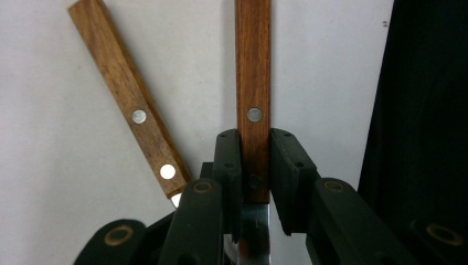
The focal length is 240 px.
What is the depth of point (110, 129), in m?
0.12
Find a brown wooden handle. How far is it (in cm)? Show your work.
Pixel: (88, 11)
Endpoints: (117, 103), (146, 88)
Apparent span = √((146 − 117)² + (103 − 88)²) = 33 px
Real span ≈ 1.4 cm
Distance from the camera = focal length × real span ÷ apparent span = 240 × 1.4 ÷ 33 = 10.2 cm
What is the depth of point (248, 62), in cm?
8.7
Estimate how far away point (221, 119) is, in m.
0.12
